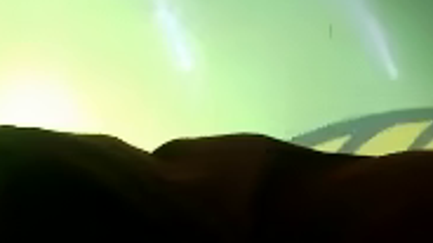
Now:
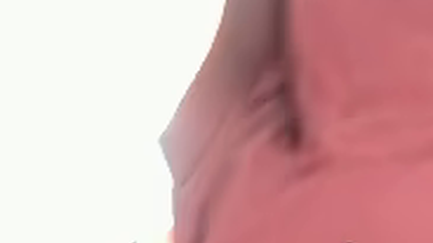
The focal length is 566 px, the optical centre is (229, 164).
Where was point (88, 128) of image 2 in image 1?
out of view
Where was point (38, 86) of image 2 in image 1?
out of view
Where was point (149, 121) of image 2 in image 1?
out of view
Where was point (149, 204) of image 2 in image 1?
out of view
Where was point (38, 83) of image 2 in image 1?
out of view
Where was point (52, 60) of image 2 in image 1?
out of view
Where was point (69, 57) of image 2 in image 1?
out of view
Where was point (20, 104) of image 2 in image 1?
out of view
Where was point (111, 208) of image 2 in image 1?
out of view
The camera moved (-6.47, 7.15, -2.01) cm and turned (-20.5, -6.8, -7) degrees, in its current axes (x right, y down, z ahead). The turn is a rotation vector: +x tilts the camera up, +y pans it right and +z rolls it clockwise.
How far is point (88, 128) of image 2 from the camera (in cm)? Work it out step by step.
In image 1: out of view, so can't triangulate
Estimated depth ≈ 27.2 cm
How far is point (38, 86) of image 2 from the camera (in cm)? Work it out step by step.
In image 1: out of view, so can't triangulate
Estimated depth ≈ 25.6 cm
